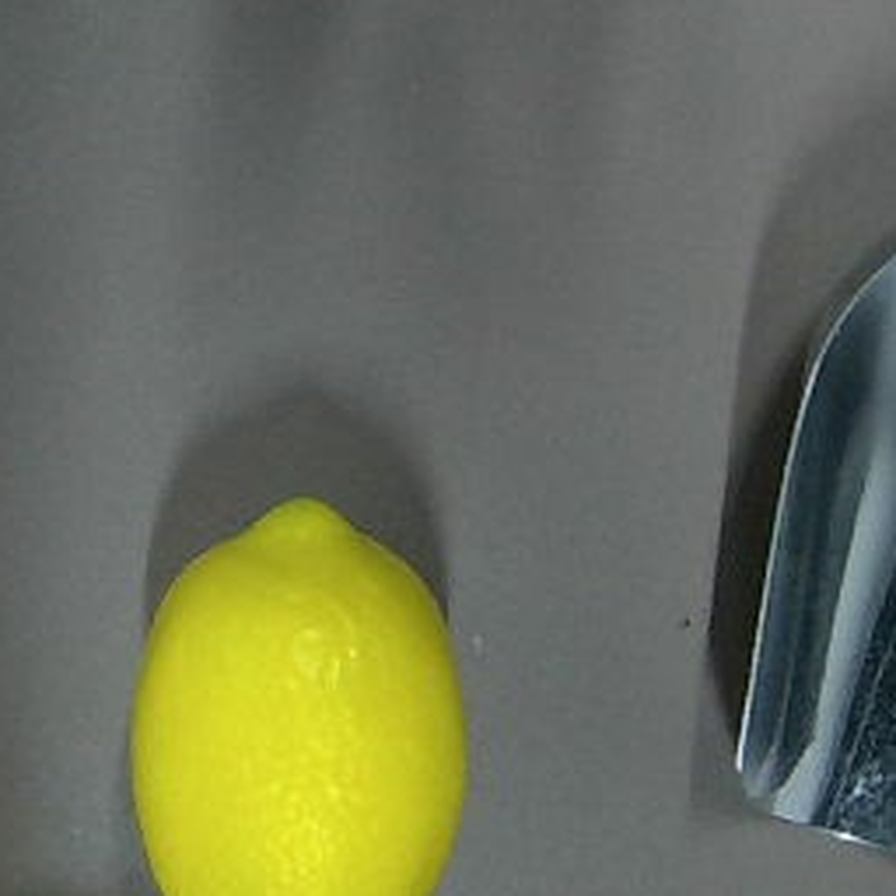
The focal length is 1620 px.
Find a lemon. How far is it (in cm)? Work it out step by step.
Pixel: (299, 719)
Edge pixels: (131, 749), (463, 749)
Size in the image = 463 - 131 = 332 px
True size ≈ 6.2 cm
Distance = focal length · true size / size in the image = 1620 · 6.2 / 332 = 30.3 cm
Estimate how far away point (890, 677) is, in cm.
33.8
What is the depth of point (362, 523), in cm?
34.9
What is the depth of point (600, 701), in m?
0.35
